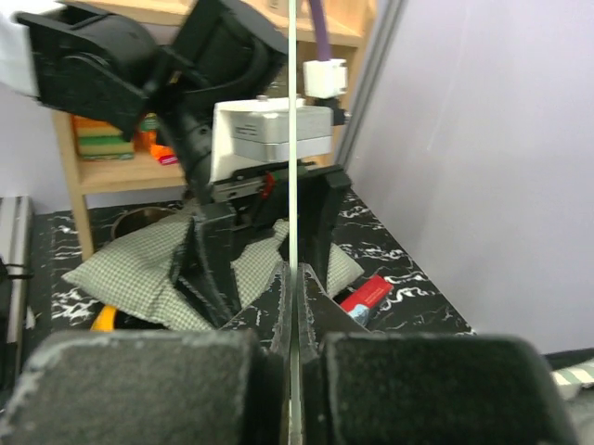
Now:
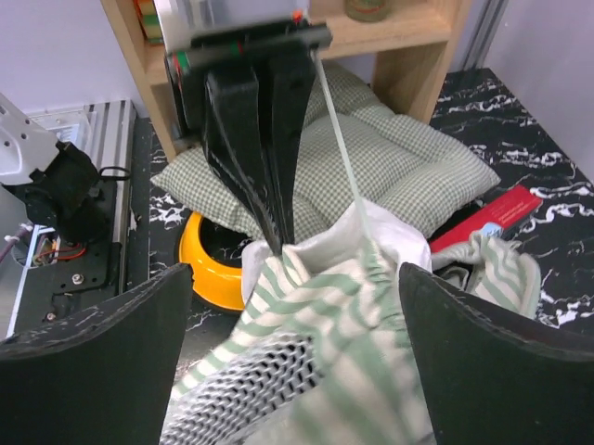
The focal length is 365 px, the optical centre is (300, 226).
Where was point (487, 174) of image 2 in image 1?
[354, 267]
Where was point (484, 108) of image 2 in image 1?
[348, 216]
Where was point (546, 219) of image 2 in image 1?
[397, 299]
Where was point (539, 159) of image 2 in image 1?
[388, 255]
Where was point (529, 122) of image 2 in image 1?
[379, 227]
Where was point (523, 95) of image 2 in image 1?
[374, 206]
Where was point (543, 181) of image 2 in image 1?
[392, 271]
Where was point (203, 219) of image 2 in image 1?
[118, 312]
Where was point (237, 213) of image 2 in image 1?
[154, 305]
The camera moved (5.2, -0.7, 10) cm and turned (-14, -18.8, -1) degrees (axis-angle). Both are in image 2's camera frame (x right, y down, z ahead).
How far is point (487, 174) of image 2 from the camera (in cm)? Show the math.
Match in image 1: (354, 267)
Lens distortion: small
With the camera's turn undone = (354, 267) rotated by (14, 18.8, 1) degrees = (489, 178)
Shift in y = 178 - 174 = 4 px, too small to triangulate
Depth by eye ≈ 52.4 cm
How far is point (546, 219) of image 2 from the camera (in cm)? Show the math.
Match in image 1: (397, 299)
Lens distortion: small
With the camera's turn undone = (397, 299) rotated by (14, 18.8, 1) degrees = (539, 215)
Shift in x = 539 - 546 = -7 px, too small to triangulate
Depth by eye ≈ 54.4 cm
